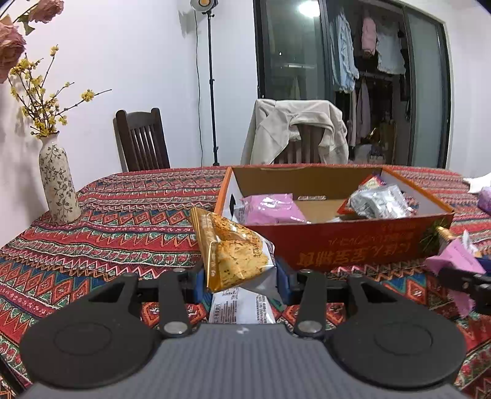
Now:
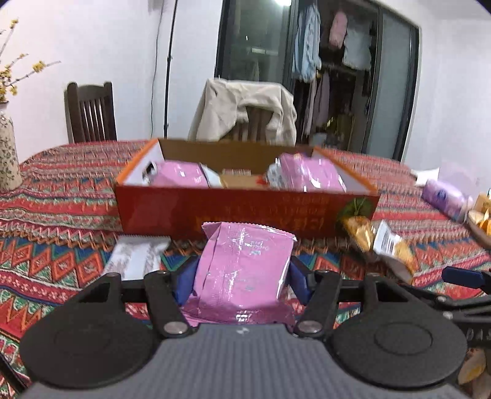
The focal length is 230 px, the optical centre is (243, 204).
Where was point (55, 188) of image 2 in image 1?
[122, 222]
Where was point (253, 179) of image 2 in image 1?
[329, 203]
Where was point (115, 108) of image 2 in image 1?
[165, 134]
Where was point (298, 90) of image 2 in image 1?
[339, 102]
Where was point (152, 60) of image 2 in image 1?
[194, 84]
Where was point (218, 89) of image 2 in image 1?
[268, 110]
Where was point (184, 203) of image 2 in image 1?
[289, 240]
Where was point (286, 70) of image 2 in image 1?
[326, 83]
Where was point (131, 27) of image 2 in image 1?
[169, 52]
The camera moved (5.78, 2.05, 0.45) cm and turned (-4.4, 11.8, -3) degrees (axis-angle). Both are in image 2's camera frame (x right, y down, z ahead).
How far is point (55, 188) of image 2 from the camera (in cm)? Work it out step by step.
Match in image 1: (122, 222)
Lens distortion: too large to triangulate
Depth by eye ≈ 32.6 cm
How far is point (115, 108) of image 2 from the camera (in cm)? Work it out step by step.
Match in image 1: (165, 134)
Lens distortion: too large to triangulate
Depth by eye ≈ 107.8 cm
